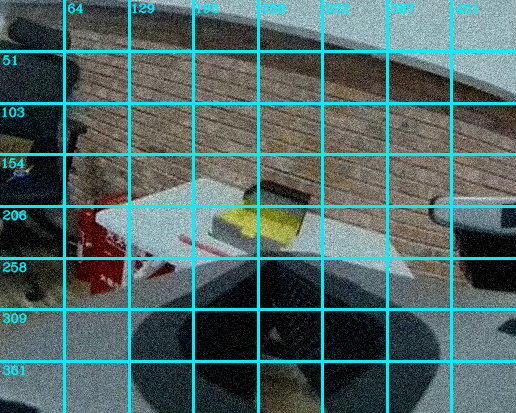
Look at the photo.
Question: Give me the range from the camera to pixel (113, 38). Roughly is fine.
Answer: 1060 mm.

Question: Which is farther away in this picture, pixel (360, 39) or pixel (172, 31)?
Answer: Pixel (172, 31).

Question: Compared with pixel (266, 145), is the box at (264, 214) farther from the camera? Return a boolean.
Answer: False

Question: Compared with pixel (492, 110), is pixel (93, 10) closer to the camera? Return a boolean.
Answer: False

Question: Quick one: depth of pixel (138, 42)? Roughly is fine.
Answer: 1036 mm.

